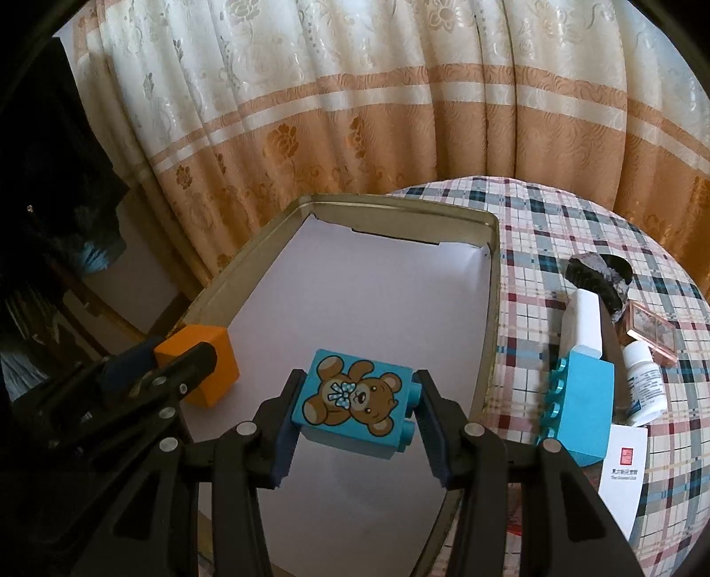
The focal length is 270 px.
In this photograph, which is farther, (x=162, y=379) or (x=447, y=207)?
(x=447, y=207)

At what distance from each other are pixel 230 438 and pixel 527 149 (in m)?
0.47

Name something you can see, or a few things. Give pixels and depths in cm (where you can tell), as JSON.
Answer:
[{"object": "plaid tablecloth", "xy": [554, 231], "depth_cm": 24.6}, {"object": "paper-lined metal tray", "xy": [486, 310]}, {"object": "teal teddy-bear brick", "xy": [355, 399], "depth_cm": 9.0}, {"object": "larger teal brick", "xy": [581, 399], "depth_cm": 10.9}]

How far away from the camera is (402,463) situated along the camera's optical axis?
0.13 meters

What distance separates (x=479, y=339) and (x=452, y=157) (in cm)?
35.8

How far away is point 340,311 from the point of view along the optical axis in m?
0.21

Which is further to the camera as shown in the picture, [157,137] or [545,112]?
[157,137]

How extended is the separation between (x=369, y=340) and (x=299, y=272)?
97 millimetres

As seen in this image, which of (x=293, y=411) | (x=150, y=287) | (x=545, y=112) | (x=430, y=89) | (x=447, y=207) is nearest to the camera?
(x=293, y=411)

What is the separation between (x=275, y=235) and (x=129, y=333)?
2.475 feet

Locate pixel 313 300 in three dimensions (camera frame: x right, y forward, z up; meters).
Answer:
(-0.036, 0.222, 0.004)

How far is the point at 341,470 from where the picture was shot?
13.3cm

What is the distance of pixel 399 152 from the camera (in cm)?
45.4

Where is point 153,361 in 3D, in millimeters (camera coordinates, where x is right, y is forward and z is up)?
(-128, 134, -35)

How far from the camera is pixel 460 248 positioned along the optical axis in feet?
0.78

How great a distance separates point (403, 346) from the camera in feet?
0.60

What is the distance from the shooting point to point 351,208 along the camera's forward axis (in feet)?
0.86

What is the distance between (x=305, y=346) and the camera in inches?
7.67
